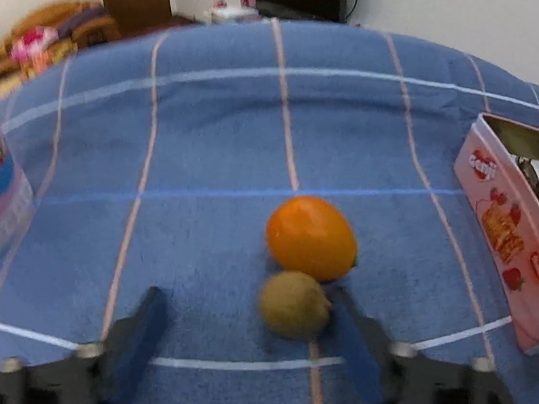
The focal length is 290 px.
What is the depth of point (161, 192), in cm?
16.9
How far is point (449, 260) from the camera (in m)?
0.132
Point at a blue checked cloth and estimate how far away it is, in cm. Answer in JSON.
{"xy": [159, 151], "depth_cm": 18.6}
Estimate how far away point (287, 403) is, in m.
0.098
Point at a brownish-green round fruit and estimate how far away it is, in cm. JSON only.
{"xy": [293, 301], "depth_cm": 10.6}
